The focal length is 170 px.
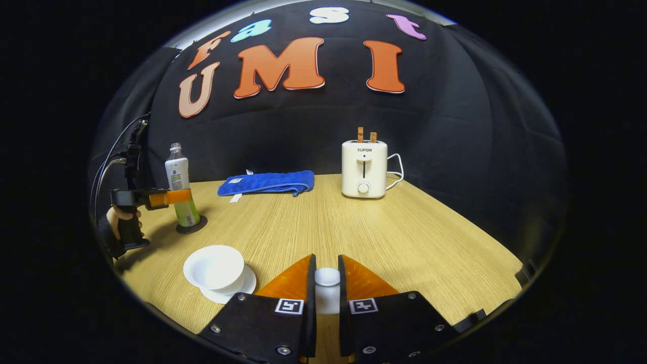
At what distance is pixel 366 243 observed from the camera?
0.265 meters

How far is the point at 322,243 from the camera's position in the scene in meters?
0.274

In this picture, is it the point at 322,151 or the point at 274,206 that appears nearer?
the point at 274,206

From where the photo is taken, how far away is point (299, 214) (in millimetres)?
391

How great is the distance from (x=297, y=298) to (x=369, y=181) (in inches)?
15.61

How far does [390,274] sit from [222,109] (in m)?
0.828

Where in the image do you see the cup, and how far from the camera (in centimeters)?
[215, 263], 15.0 centimeters

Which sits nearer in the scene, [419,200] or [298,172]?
[419,200]

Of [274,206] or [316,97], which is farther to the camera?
[316,97]

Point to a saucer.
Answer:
(235,290)

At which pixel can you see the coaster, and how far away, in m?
(201, 224), 0.310 m

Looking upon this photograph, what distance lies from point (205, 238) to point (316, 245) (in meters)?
0.241

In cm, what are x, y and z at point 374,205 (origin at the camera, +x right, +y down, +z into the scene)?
(13.6, 5.8, 41.6)

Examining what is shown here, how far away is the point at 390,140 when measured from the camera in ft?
2.021

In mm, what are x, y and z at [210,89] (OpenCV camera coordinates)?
(-527, -512, 471)

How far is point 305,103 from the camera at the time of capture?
55.4cm

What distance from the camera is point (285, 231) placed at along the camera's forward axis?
317 millimetres

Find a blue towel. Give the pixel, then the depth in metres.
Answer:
[267, 183], 0.533 metres

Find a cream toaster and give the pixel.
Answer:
(364, 169)

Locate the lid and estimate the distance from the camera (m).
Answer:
[327,283], 0.105 m

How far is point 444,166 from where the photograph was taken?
1.890ft

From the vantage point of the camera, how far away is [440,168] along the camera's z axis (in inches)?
23.16

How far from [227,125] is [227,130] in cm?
2.4
